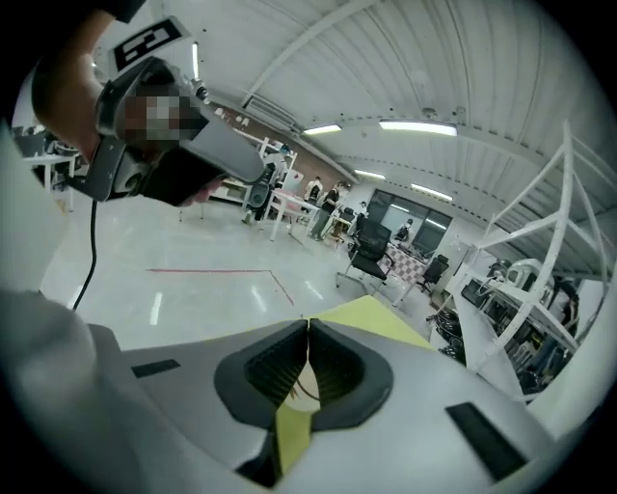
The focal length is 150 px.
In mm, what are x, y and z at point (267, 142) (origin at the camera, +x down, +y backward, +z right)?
(-2708, -3201, -1082)

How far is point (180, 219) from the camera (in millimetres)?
1764

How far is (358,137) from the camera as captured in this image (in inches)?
121.65

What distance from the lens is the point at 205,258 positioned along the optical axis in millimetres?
1348

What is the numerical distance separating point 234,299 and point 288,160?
4215 mm

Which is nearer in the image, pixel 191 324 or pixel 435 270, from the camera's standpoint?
pixel 191 324

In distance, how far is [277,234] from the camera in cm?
285.8

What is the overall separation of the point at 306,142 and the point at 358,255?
395.5 centimetres

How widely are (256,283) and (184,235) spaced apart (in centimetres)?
115.5

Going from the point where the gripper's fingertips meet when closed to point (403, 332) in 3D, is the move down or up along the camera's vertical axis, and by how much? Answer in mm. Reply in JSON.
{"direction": "down", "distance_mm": 226}

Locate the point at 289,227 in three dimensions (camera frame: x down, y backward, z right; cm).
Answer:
(-53.7, -381.7, -52.8)

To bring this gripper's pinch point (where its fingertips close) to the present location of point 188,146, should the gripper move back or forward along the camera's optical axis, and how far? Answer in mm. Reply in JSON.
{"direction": "back", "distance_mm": 43}

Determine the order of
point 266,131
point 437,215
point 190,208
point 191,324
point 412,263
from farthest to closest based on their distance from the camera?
point 437,215, point 266,131, point 190,208, point 412,263, point 191,324

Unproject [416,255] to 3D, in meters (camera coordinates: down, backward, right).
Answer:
(0.117, -1.913, 1.623)

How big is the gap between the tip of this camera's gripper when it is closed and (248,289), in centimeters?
129.8

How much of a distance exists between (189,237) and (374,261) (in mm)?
2513

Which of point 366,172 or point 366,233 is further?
point 366,172

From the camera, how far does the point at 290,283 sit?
1594 millimetres

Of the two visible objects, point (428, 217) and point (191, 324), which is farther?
point (428, 217)

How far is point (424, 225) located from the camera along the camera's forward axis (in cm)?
440.2

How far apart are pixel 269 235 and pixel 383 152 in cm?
364.3

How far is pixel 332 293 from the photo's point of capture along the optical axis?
5.576ft

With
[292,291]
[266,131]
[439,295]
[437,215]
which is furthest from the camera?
[437,215]

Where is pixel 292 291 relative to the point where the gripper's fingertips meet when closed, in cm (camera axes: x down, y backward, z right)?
(40.7, -136.0, -16.9)

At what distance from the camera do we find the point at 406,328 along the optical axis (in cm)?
41.3

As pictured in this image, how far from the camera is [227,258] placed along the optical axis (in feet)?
4.97

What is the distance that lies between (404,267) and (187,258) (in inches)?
105.57
